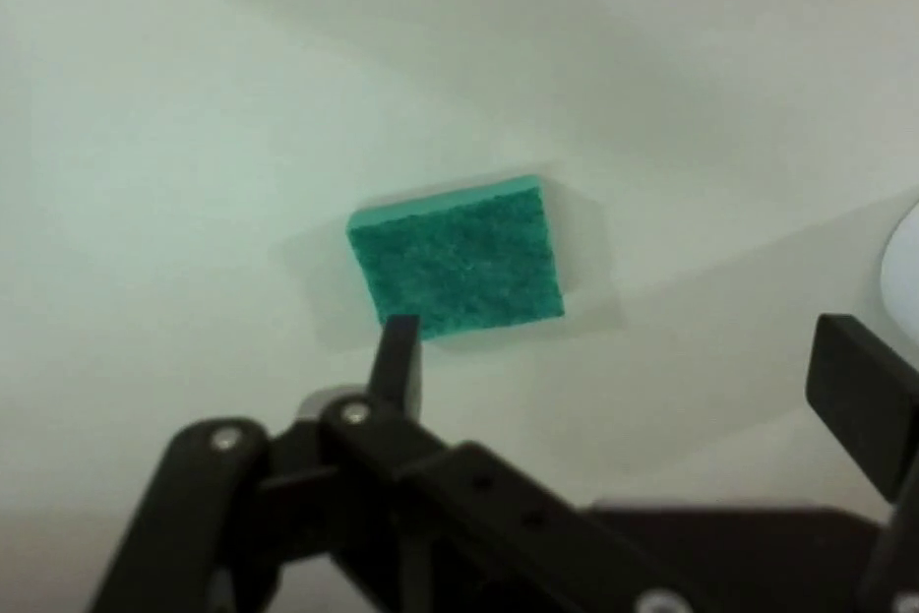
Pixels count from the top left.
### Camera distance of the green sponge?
Approximately 30.6 cm

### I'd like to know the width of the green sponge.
Approximately 8.0 cm

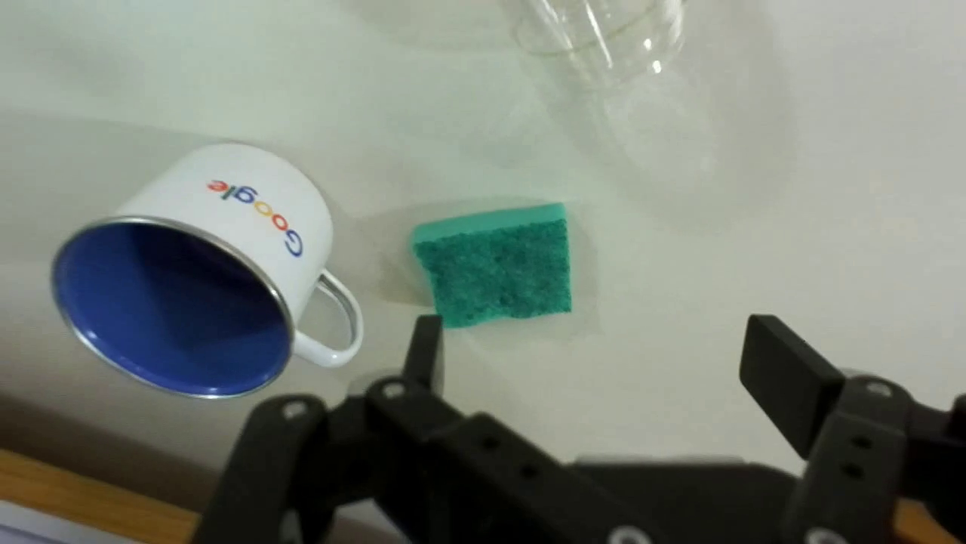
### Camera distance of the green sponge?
Approximately 29.6 cm

